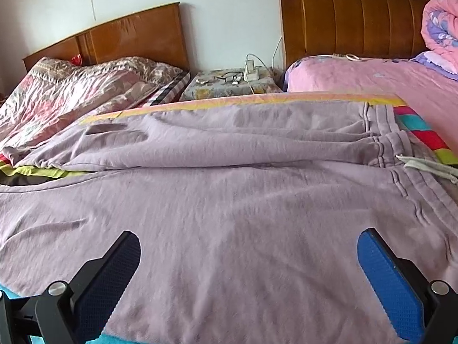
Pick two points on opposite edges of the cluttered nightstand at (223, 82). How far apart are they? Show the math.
Physical span ≈ 47.3 cm
Opposite edges: (187, 86), (273, 78)
Span in pixels = √((273 - 187)² + (86 - 78)²) = 86 px
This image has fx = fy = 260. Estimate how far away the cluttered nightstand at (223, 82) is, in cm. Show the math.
Distance from the camera = focal length · physical span / span in pixels = 260 · 47.3 / 86 = 143.0 cm
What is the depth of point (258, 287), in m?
0.206
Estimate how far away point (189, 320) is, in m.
0.184
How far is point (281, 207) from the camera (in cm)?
27.9
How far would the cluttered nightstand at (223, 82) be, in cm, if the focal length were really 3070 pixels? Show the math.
Distance from the camera = focal length · physical span / span in pixels = 3070 · 47.3 / 86 = 1688.5 cm
